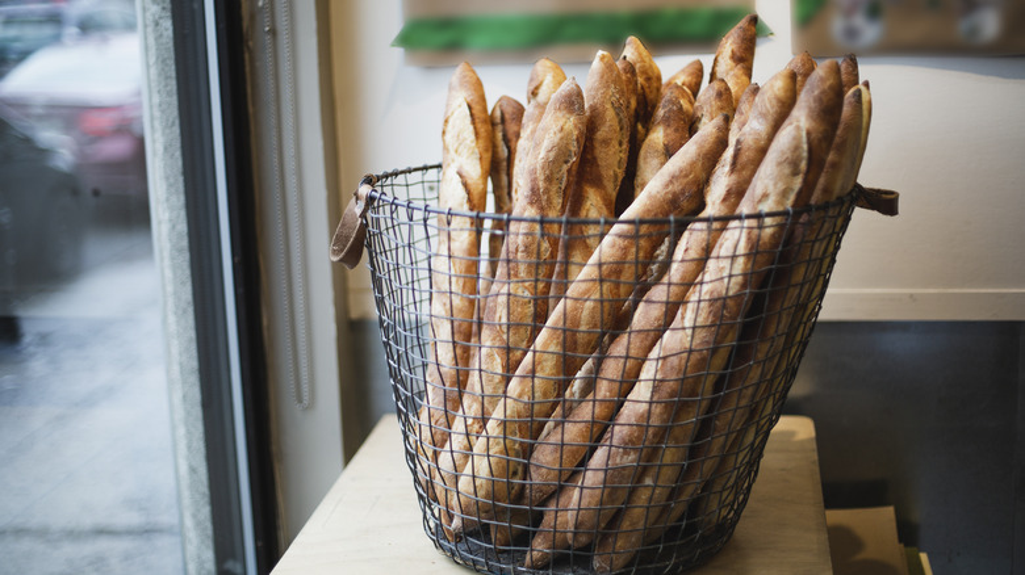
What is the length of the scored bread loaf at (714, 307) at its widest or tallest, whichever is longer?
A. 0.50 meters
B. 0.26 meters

A

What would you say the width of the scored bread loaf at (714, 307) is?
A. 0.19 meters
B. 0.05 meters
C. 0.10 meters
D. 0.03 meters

B

